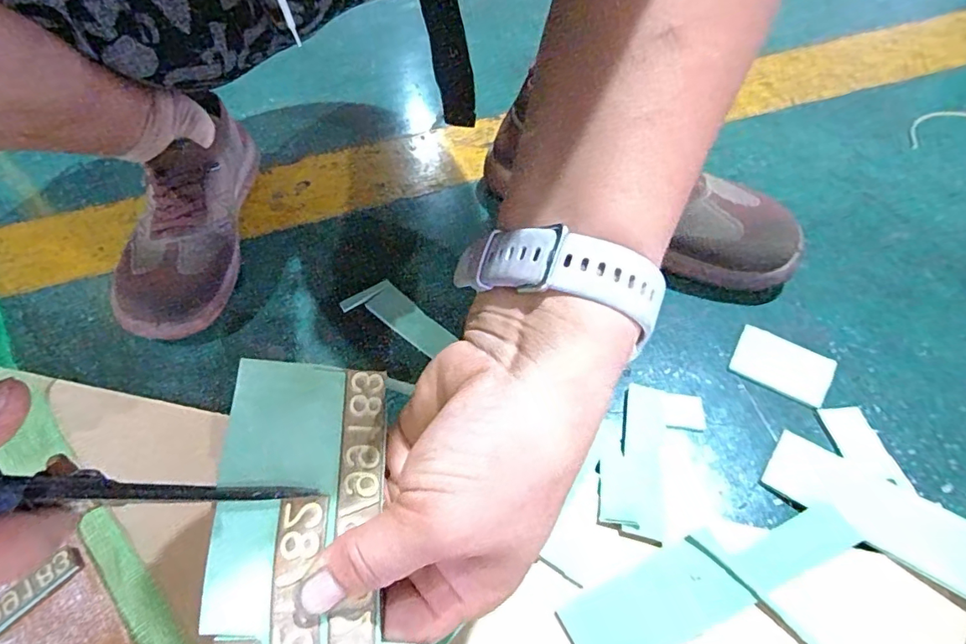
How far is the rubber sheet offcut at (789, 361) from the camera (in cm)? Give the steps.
Endpoints: (735, 346), (830, 387)
Physical size ≈ 6.8 cm
Apparent size = √((830 − 735)² + (387 − 346)²) = 103 px
Focal length ≈ 510 px
Distance = focal length × physical size / apparent size = 510 × 6.8 / 103 = 33.7 cm
